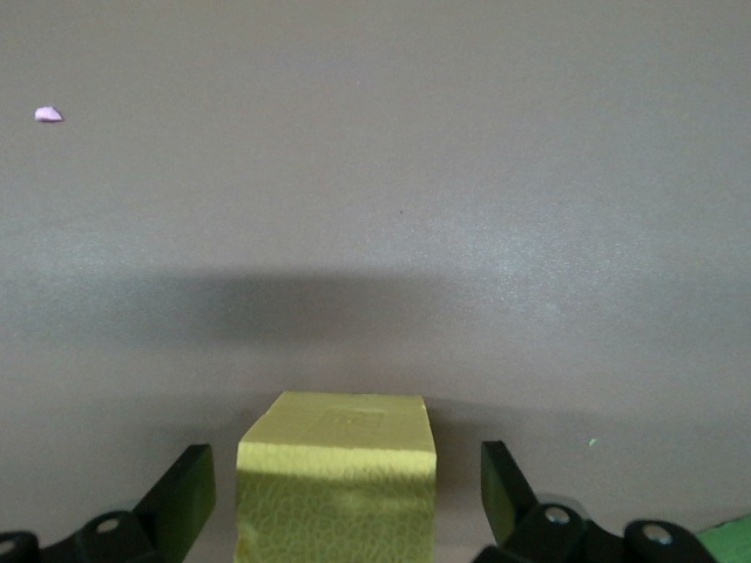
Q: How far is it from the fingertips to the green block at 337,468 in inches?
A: 1.4 in
